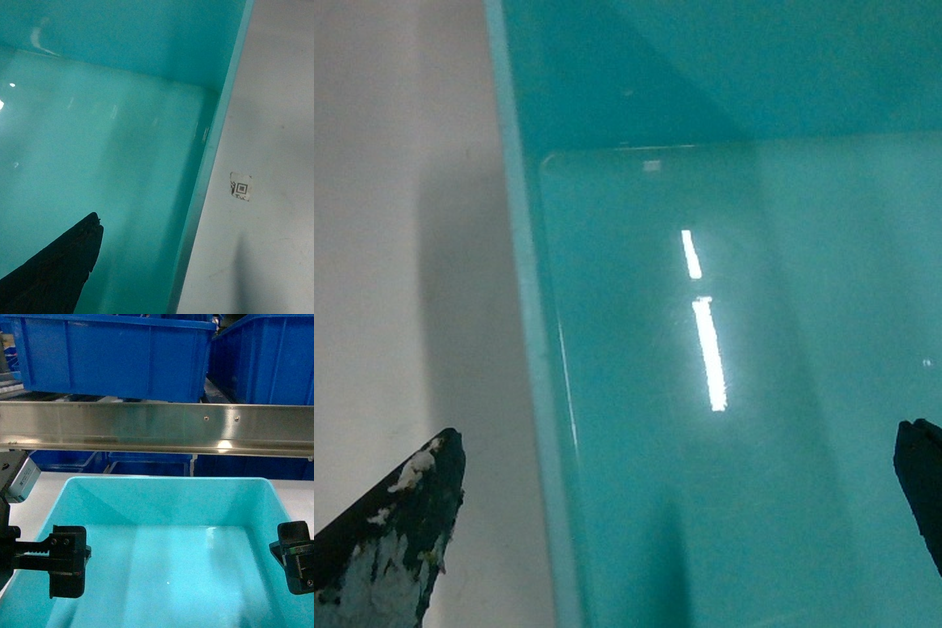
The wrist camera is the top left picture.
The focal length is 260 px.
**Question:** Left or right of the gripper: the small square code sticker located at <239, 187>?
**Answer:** right

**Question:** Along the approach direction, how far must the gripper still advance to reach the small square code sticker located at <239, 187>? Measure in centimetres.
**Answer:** 8.4

